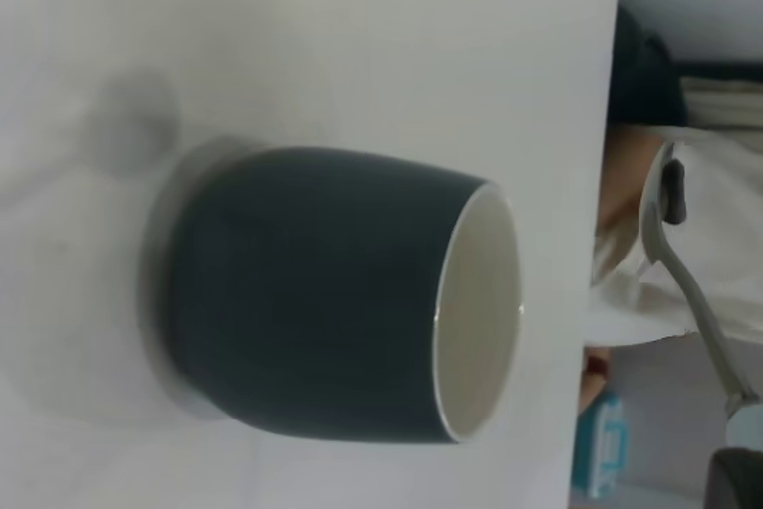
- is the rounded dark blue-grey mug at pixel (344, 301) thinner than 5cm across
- No.
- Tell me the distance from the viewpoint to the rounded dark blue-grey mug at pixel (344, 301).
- Its depth is about 9.5in.
